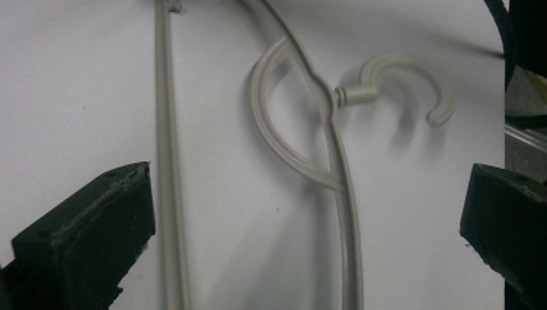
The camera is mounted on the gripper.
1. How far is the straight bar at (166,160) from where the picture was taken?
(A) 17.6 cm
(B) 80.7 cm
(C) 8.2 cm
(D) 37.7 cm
A
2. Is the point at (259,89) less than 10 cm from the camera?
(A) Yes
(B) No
B
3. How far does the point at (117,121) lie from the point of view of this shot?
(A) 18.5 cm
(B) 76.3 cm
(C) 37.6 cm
A
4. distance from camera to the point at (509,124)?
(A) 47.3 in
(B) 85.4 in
A
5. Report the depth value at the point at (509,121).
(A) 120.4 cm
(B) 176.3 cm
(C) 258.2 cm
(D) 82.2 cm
A
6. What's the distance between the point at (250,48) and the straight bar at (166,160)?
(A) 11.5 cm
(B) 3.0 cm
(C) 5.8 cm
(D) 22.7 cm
A
